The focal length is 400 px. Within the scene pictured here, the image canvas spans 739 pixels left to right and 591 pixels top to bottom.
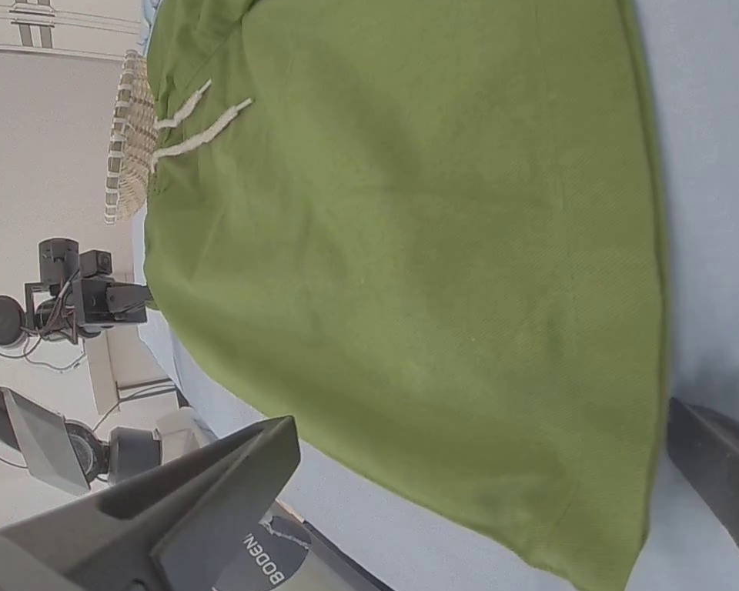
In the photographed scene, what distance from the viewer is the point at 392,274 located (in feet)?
0.412

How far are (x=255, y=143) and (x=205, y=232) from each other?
0.273 ft

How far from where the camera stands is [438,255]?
0.111 metres

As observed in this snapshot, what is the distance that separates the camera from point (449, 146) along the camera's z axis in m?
0.102

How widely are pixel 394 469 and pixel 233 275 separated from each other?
14.4 centimetres

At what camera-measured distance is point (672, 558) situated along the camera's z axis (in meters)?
0.071

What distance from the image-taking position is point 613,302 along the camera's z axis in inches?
2.85

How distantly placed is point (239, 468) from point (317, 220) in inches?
4.41

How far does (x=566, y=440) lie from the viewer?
0.291 feet

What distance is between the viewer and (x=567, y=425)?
0.288 feet

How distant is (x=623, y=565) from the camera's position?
0.251 feet

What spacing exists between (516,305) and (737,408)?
0.055 meters

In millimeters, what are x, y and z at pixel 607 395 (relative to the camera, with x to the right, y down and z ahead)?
(50, 24, 76)

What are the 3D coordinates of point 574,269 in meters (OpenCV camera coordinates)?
(0.044, -0.005, 0.079)

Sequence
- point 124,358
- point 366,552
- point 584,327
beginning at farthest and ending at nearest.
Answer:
point 124,358 > point 366,552 > point 584,327

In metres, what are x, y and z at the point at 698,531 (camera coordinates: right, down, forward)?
(0.069, 0.058, 0.065)

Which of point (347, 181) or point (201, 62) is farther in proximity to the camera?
point (201, 62)

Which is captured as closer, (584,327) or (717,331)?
(717,331)

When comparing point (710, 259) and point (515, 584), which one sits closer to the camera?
point (710, 259)

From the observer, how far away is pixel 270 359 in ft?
0.655

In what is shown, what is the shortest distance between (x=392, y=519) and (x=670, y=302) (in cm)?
14.6

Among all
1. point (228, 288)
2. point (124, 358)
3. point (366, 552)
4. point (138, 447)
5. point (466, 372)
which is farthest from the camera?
point (124, 358)

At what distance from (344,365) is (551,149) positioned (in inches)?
4.51
